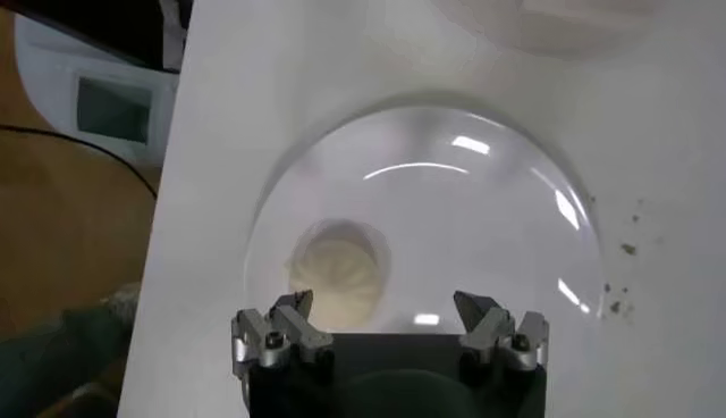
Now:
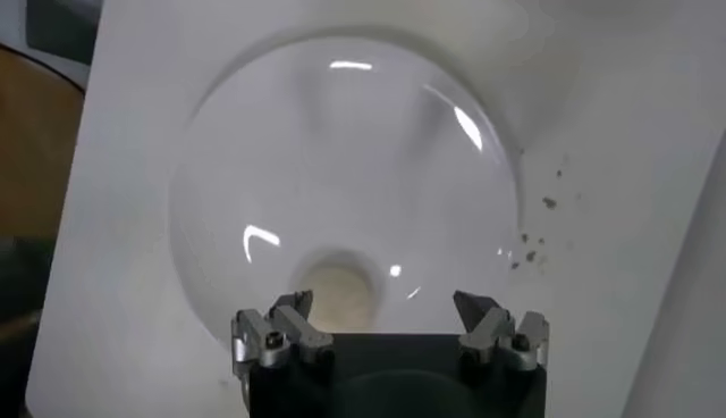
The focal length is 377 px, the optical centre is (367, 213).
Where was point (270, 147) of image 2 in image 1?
[339, 219]
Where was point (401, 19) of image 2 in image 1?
[457, 83]
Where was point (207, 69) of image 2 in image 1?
[271, 149]
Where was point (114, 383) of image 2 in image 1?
out of view
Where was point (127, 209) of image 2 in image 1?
[199, 293]
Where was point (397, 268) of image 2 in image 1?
hidden
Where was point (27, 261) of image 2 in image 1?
[75, 338]
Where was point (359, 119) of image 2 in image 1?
[425, 184]
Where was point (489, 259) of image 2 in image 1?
[574, 315]
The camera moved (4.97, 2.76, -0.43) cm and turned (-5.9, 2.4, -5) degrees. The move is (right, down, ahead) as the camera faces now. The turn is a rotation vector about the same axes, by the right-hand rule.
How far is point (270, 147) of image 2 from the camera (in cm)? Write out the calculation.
Same point in image 1: (339, 219)
Lens distortion: small
With the camera's turn undone = (339, 219) rotated by (5.9, -2.4, 5) degrees = (324, 177)
Parallax in x = 324 - 270 = 54 px
Pixels from centre = 324 - 367 = -43 px
Depth = (focal length * move right - pixels from centre * move ahead) / parallax = (377 * 4.97 - (-43) * (-0.43)) / 54 = (1873.69 - 18.49) / 54 = 1855.2 / 54 = 34.4 cm
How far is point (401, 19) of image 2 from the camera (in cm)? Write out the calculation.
Same point in image 1: (457, 83)
Lens distortion: small
With the camera's turn undone = (457, 83) rotated by (5.9, -2.4, 5) degrees = (457, 47)
Parallax in x = 457 - 401 = 56 px
Pixels from centre = 457 - 367 = 90 px
Depth = (focal length * move right - pixels from centre * move ahead) / parallax = (377 * 4.97 - 90 * (-0.43)) / 56 = (1873.69 - (-38.7)) / 56 = 1912.39 / 56 = 34.1 cm
